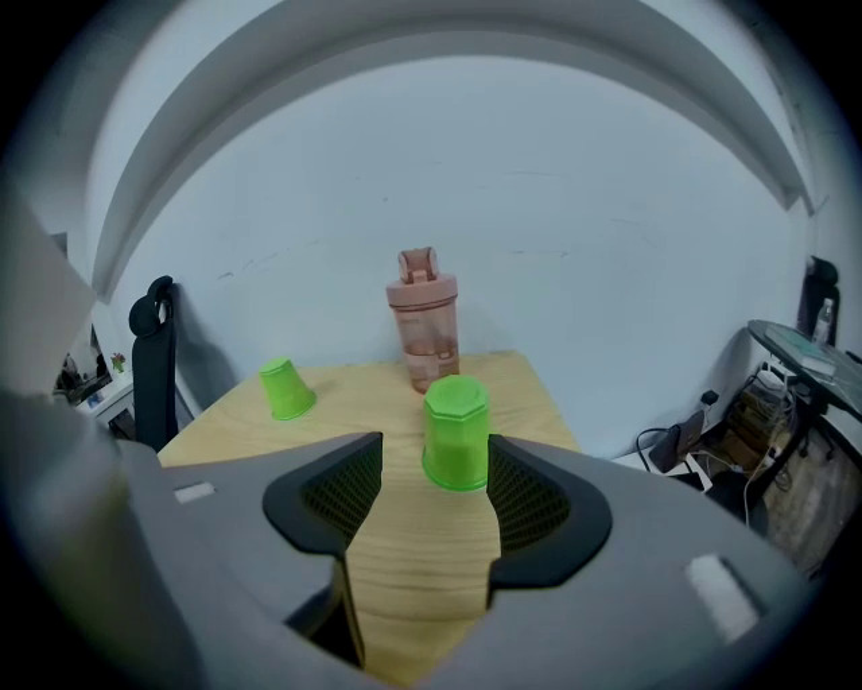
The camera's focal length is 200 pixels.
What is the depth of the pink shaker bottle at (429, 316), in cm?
23.7
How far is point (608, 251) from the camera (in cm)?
29.8
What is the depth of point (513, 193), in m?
0.285
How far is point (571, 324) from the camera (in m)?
0.355
